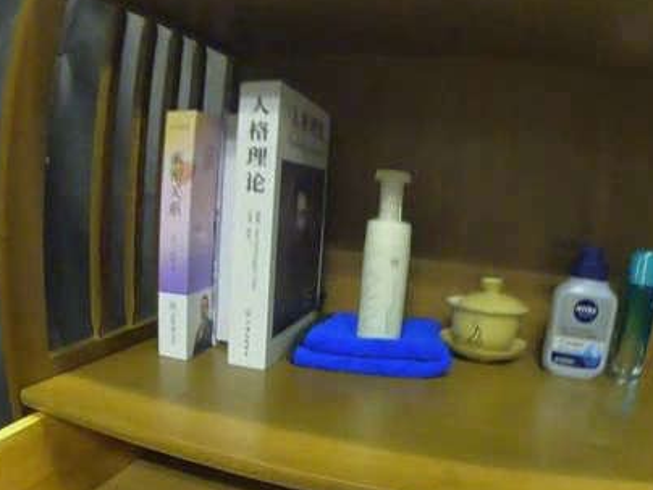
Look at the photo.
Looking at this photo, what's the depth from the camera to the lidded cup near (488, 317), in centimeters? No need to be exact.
Depth: 46 centimeters.
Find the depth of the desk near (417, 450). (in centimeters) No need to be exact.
Approximately 29 centimeters.
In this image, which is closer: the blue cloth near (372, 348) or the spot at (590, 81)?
The blue cloth near (372, 348) is closer to the camera.
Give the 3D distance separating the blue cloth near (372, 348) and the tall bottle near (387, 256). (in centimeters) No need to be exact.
It comes to 10 centimeters.
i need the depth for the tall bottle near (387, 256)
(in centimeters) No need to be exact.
Estimated at 48 centimeters.
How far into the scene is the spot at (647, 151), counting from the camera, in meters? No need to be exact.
0.49 meters or so.
